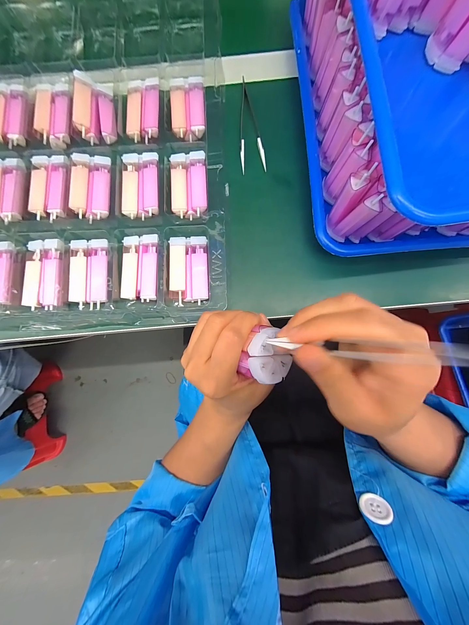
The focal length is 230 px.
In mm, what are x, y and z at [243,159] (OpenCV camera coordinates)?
(11, -180, 272)

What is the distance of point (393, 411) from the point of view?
0.428 ft

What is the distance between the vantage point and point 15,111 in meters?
0.27

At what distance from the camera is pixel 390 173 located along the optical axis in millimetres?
160

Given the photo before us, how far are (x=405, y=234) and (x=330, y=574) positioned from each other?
0.31 metres

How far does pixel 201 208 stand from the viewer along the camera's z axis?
253mm

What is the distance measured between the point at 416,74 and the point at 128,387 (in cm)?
125.1

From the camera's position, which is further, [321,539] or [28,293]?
[28,293]

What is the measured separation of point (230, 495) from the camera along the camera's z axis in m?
0.20

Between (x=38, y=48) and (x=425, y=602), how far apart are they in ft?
2.05

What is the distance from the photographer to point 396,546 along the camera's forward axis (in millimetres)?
141

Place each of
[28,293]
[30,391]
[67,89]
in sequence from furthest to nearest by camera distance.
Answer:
[30,391] > [67,89] > [28,293]

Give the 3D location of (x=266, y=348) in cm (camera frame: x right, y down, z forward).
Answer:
(2.2, 2.5, 16.1)

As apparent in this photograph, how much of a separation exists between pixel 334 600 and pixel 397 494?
0.252 ft

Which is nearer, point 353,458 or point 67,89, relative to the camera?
point 353,458

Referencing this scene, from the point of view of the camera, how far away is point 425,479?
19.8 cm

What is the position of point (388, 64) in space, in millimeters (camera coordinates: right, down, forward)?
(143, -231, 215)

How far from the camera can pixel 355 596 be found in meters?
0.14

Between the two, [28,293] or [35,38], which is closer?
[28,293]

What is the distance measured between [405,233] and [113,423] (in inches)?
49.49

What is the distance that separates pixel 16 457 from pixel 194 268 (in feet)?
2.89

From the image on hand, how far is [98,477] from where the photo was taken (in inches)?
40.19

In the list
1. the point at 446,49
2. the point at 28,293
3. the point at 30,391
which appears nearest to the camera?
the point at 446,49
